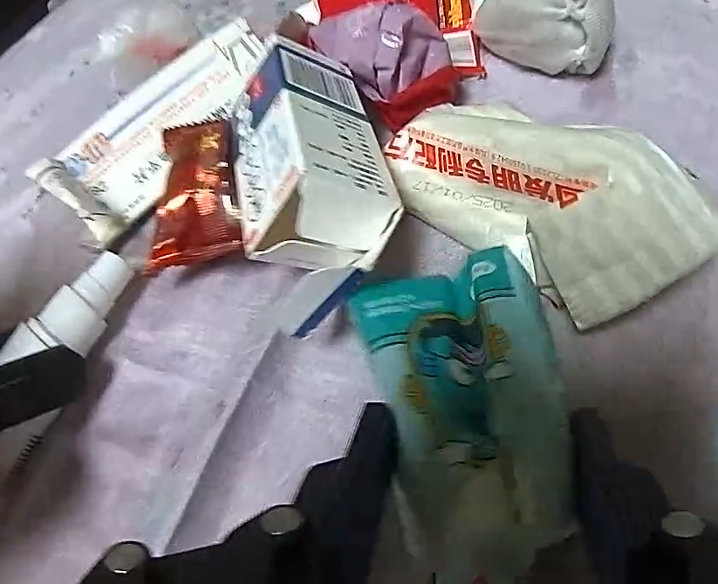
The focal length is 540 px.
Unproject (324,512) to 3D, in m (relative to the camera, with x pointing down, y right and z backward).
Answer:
(0.037, -0.007, -0.085)

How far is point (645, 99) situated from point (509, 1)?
7.1 centimetres

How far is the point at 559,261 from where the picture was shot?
13.0 cm

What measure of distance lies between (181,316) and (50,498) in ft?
0.268

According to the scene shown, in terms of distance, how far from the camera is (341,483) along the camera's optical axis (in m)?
0.093

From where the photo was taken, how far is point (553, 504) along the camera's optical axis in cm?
9.9

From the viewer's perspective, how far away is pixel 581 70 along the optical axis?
0.202 meters

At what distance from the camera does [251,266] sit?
18.6cm

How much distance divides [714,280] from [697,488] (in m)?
0.067

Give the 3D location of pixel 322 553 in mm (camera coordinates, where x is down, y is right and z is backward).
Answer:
(40, -7, -77)

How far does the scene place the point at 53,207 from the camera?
0.813ft

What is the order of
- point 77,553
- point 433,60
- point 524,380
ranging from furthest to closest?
point 433,60 → point 77,553 → point 524,380

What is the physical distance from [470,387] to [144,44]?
22.0cm

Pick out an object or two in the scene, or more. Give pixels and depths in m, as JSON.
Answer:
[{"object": "crinkly teal plastic packet", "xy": [476, 403], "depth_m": 0.115}]

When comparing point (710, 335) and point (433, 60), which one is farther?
point (433, 60)

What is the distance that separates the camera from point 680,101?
0.613ft

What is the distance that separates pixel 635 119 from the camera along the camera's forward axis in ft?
0.609

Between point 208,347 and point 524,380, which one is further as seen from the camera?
point 208,347
